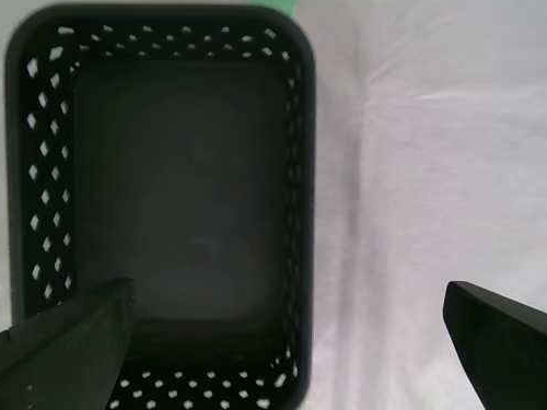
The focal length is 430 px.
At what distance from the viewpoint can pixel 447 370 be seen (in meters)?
0.25

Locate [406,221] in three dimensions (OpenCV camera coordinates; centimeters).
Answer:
(7.7, 1.0, 24.9)

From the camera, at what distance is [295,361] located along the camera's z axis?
20.6 cm

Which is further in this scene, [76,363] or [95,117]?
[95,117]

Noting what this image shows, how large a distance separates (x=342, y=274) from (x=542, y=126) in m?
0.14

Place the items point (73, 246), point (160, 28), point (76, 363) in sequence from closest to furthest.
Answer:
point (76, 363), point (160, 28), point (73, 246)

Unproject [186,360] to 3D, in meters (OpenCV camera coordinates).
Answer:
(-0.051, 0.091, 0.242)

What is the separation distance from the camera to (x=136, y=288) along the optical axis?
23.9 centimetres

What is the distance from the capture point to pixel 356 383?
251 mm

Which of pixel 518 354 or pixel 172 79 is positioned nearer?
pixel 518 354

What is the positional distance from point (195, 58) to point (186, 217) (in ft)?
0.29

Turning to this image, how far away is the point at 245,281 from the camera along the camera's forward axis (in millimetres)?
243

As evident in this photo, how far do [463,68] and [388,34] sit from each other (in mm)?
47

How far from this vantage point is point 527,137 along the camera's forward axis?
252mm

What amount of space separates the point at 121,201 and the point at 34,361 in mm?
183

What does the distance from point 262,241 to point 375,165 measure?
7.8 centimetres

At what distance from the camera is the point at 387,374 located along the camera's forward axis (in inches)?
9.92

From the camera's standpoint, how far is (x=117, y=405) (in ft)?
0.66

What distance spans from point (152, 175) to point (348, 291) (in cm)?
13.1

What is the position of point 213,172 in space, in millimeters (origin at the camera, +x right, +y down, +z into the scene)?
(-34, -18, 240)

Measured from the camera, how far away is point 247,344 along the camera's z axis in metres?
0.24

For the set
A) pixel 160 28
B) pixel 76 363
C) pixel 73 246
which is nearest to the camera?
pixel 76 363
